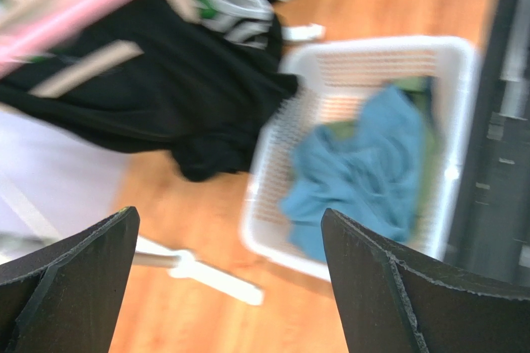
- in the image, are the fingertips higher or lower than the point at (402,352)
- higher
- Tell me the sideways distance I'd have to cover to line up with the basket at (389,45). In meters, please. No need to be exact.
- right by 0.22 m
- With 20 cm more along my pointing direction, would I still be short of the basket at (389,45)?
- yes
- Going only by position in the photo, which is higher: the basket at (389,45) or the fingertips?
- the basket at (389,45)
